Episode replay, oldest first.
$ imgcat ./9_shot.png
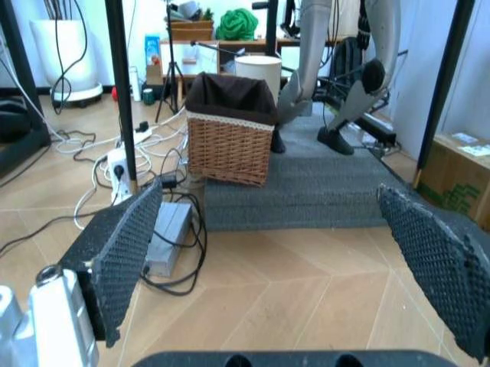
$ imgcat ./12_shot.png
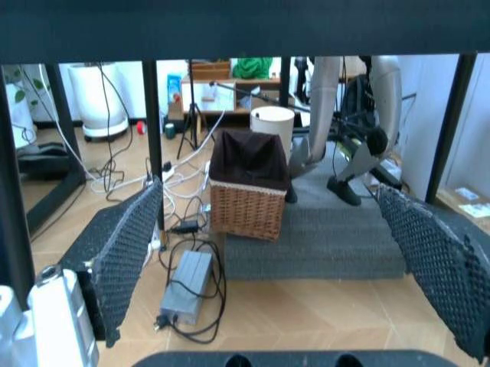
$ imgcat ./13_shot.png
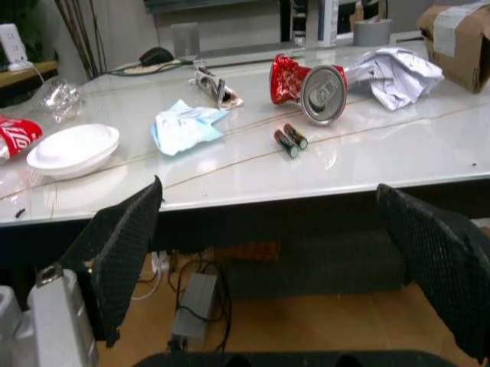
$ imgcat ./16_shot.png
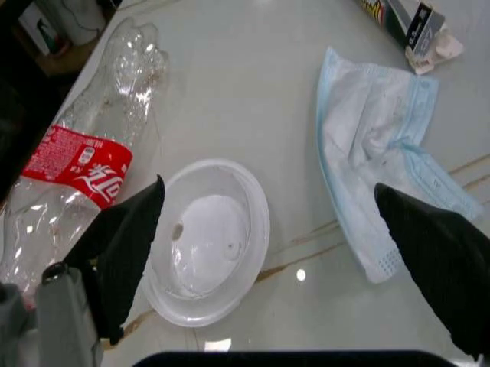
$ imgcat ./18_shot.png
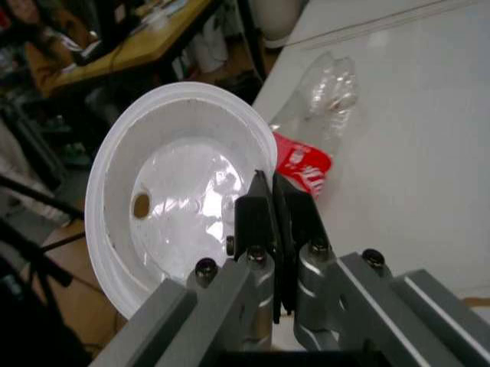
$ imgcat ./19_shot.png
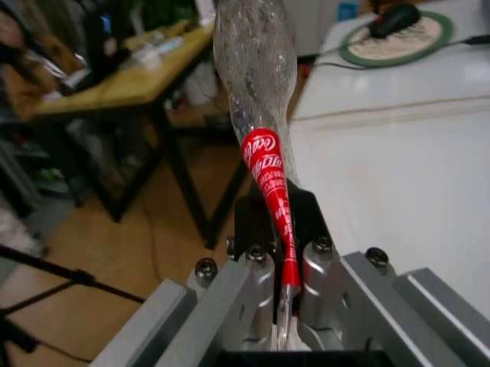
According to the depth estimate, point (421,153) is 0.33 m from the camera.
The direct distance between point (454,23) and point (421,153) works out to 0.33 m.
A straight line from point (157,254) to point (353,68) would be 1.33 m long.
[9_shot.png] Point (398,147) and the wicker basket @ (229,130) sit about 1.21 m from each other.
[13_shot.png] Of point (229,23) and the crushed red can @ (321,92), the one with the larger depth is point (229,23).
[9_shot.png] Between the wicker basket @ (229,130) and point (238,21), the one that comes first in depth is the wicker basket @ (229,130).
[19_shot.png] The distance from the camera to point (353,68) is 0.52 m.
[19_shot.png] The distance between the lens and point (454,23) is 0.50 m.
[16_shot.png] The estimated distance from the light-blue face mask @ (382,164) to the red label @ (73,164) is 0.25 m.
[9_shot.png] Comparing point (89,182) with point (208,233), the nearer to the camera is point (208,233).
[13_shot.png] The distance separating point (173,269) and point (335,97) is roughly 1.15 m.
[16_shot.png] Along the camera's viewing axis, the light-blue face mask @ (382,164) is 0.18 m out.
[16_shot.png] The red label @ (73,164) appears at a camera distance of 0.21 m.
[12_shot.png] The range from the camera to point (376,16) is 0.18 m.
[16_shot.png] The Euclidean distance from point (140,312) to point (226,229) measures 0.08 m.
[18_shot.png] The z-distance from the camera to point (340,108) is 0.28 m.
